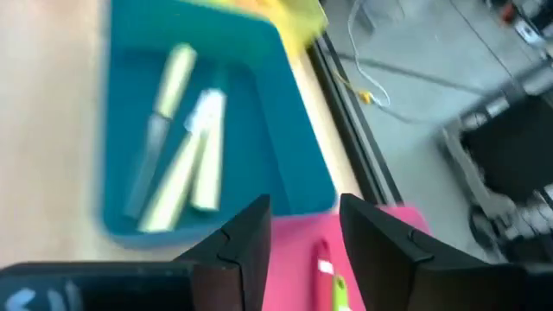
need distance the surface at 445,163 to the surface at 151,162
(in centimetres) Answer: Roughly 221.2 cm.
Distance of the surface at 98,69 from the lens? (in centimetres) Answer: Roughly 27.3 cm.
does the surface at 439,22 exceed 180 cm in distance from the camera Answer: Yes.
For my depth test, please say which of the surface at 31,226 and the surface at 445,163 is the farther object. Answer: The surface at 445,163.
